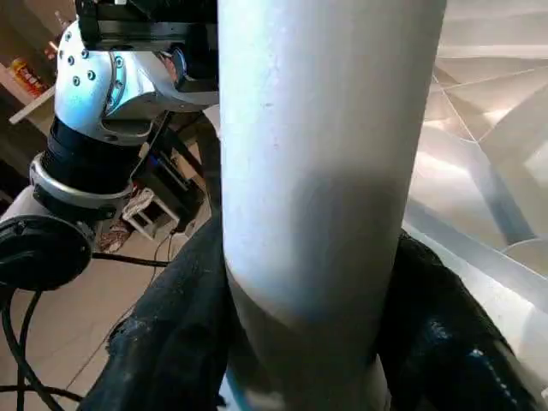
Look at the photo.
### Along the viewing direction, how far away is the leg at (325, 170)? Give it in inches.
2.2 inches

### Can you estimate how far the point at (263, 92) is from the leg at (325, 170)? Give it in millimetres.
16 millimetres

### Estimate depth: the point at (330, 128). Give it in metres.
0.054 metres

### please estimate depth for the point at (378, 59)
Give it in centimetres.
5.1 centimetres

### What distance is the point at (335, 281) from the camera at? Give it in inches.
2.6 inches

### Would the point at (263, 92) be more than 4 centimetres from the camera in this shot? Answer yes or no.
Yes

